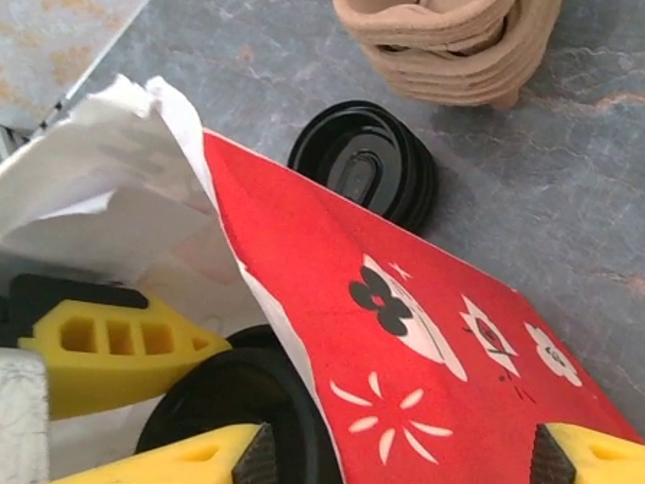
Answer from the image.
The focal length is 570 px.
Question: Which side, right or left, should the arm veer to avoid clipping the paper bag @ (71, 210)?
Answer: right

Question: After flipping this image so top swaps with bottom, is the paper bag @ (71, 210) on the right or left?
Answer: left

